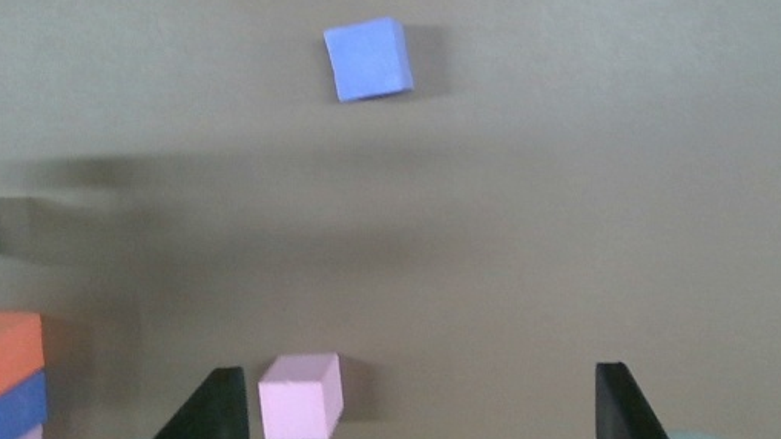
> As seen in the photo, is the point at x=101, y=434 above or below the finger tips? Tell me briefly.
In the photo, the point at x=101, y=434 is below the finger tips.
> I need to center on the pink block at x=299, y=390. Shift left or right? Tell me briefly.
Left, as far as I can tell.
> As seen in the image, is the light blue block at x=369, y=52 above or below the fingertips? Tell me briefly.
In the image, the light blue block at x=369, y=52 is above the fingertips.
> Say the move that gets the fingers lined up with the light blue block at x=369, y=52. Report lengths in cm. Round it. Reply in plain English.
6cm to the left and 11cm up to line up with the light blue block at x=369, y=52.
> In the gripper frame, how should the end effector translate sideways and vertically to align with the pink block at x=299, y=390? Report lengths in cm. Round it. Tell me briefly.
Move the gripper 14cm to the left and 20cm down.
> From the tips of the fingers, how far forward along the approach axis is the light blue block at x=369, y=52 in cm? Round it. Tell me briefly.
It's 35cm.
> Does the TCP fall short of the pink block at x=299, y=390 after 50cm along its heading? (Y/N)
N
